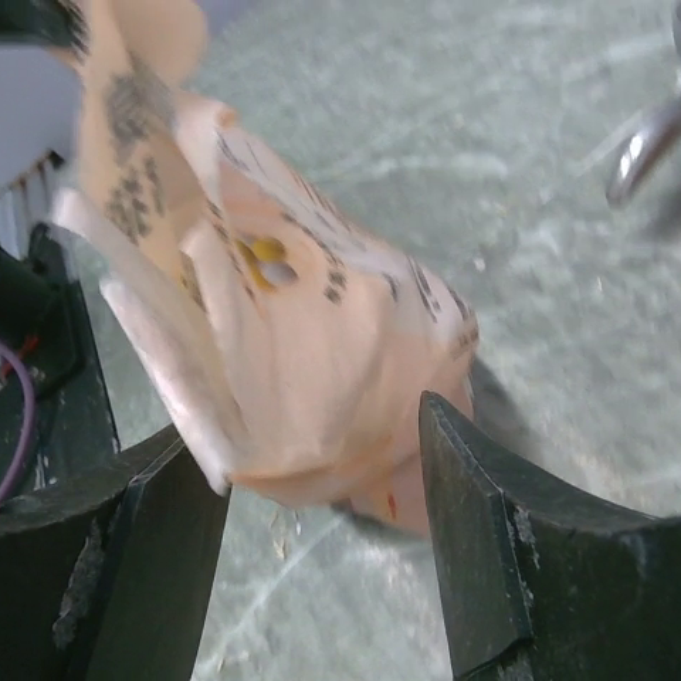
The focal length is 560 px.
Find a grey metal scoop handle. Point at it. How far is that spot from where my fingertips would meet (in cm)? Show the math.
Where the fingertips would meet: pixel (326, 406), depth ~ 14.9 cm
Grey metal scoop handle: pixel (666, 126), depth ~ 25.4 cm
Ahead = object depth - fingertip depth = 25.4 - 14.9 = 10.5 cm
Right of the fingertips ~ 15.2 cm
Down from the fingertips ~ -11.5 cm
Distance = sqrt(ahead**2 + right**2 + down**2) = sqrt(10.5**2 + 15.2**2 + (-11.5)**2) = 21.8 cm
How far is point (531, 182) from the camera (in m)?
0.332
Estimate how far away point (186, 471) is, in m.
0.101
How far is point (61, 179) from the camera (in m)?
0.648
